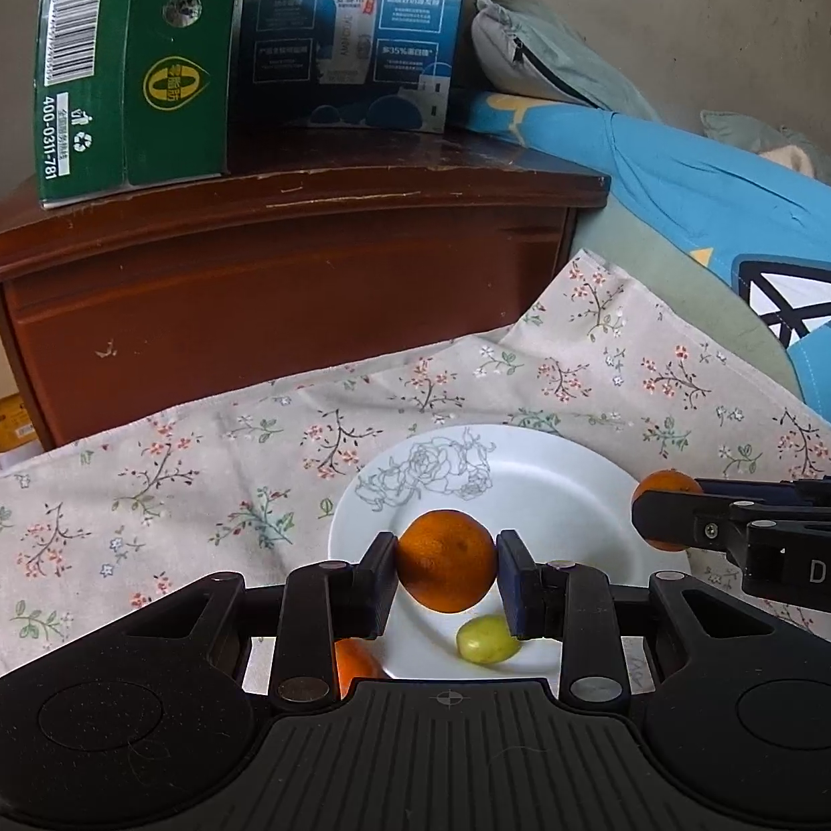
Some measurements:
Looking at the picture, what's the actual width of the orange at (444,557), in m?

About 0.030 meters.

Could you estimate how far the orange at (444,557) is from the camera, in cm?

I'd estimate 13.8 centimeters.

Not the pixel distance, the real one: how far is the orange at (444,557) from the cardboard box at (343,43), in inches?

~20.6 inches

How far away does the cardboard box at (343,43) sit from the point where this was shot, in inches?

Its depth is about 15.9 inches.

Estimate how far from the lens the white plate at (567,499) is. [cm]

31.5 centimeters.

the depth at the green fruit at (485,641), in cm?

Estimated at 21.2 centimeters.

